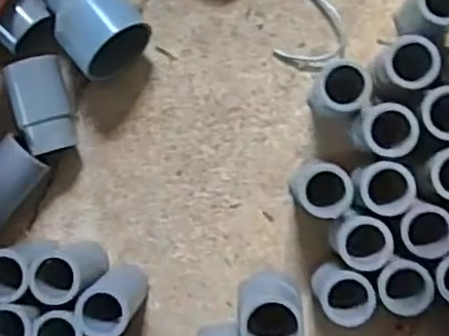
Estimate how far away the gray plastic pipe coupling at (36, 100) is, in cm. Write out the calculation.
Opposite edges: (28, 58), (55, 154)
Physical size ~ 6.1 cm
Size in the image = sqrt((55 - 28)**2 + (154 - 58)**2) = 100 px
Focal length ~ 690 px
Depth = focal length * physical size / size in the image = 690 * 6.1 / 100 = 42.1 cm
